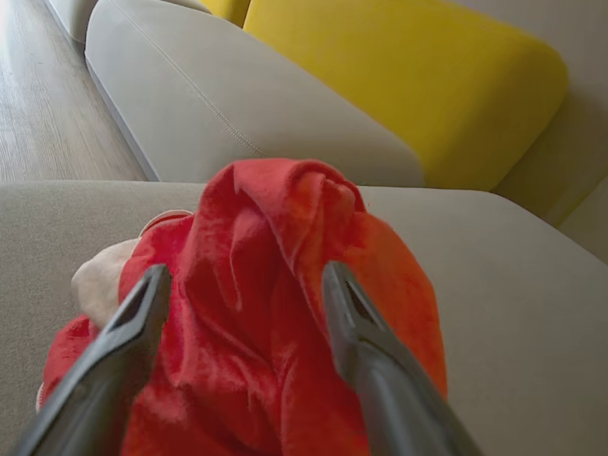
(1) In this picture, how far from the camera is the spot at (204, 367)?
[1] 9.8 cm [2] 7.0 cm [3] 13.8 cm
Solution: 3
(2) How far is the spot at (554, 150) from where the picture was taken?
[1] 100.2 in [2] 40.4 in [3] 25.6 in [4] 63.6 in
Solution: 2
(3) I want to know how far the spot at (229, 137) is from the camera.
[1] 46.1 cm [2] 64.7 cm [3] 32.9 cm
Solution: 2
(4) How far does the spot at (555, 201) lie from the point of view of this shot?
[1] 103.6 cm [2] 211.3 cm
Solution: 1
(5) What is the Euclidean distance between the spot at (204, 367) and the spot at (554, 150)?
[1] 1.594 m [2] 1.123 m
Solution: 2
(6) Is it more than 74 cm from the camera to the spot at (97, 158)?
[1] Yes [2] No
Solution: 1
